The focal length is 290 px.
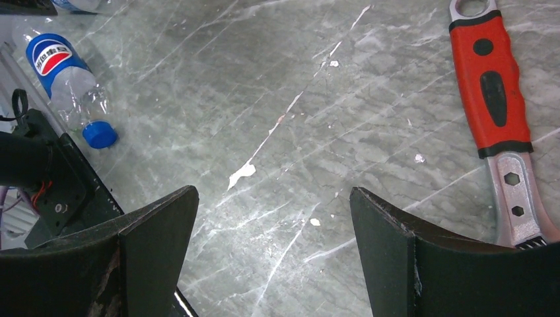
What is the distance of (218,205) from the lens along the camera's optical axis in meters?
0.27

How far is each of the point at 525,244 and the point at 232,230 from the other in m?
0.21

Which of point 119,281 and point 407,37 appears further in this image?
point 407,37

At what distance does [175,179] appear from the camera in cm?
29.8

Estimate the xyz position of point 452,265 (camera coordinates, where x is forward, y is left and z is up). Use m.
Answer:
(0.060, -0.035, -0.023)

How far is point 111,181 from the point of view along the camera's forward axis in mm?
332

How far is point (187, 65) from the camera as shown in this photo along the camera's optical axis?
32.9 cm

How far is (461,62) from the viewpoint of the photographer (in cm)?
21.0

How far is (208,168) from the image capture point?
11.26 inches

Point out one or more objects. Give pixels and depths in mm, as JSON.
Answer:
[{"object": "blue-capped bottle", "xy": [69, 82], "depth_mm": 333}, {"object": "red-handled wrench", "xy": [494, 99], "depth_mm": 194}, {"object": "grey marble tabletop", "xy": [317, 86], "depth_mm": 262}]

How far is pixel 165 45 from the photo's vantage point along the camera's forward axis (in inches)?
13.81

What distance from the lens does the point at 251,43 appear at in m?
0.30

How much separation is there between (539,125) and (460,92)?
0.05m

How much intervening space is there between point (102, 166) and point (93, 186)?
0.03 metres

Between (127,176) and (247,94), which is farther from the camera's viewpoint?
(127,176)

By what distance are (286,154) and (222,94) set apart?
0.334ft

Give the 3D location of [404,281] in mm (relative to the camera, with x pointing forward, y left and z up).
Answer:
(84, -35, -36)
